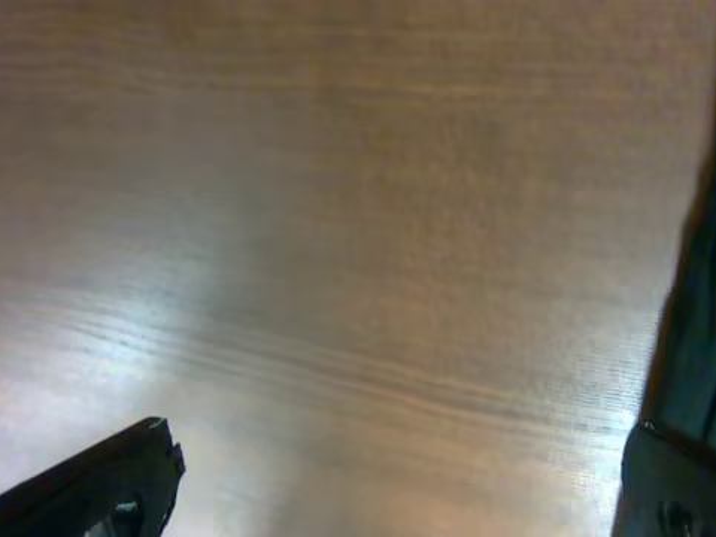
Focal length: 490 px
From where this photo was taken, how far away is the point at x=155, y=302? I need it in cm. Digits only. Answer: 32.7
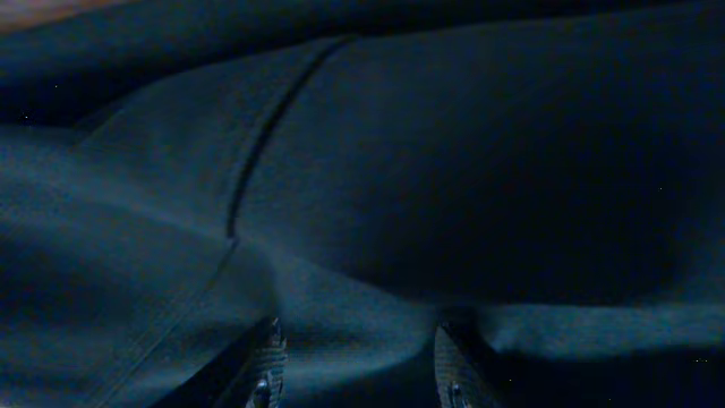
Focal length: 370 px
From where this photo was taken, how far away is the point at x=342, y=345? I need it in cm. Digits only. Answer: 10.2
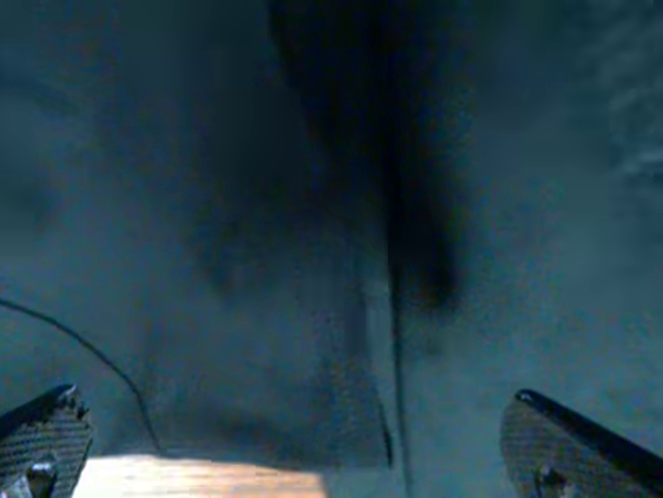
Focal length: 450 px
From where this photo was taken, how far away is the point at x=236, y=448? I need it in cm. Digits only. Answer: 15.6
